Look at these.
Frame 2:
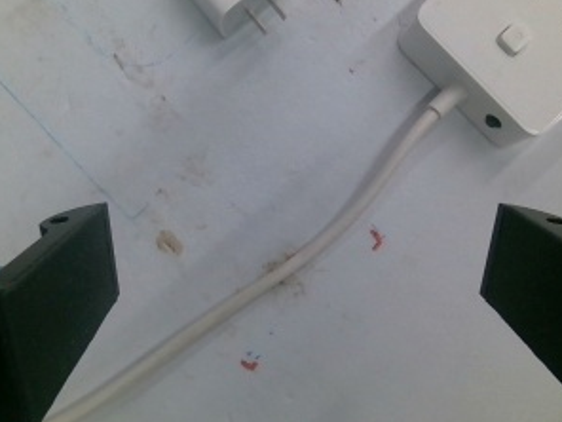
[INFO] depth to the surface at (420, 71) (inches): 8.9
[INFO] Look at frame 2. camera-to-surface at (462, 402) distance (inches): 8.6
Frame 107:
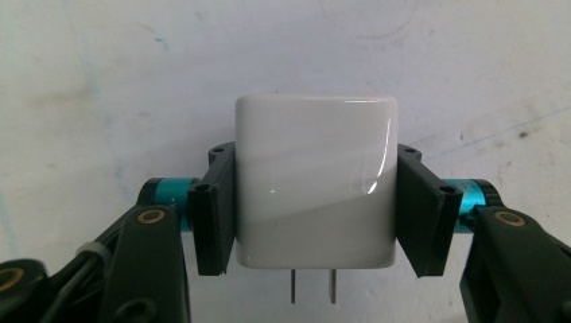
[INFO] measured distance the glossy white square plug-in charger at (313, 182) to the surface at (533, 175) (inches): 4.7
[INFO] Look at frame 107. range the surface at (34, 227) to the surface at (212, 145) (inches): 3.3
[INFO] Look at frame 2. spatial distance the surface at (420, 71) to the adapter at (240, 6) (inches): 4.0
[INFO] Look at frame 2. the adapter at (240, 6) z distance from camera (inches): 8.2
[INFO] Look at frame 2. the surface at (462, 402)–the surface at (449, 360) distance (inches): 0.9
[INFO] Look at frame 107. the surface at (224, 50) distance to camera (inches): 5.3
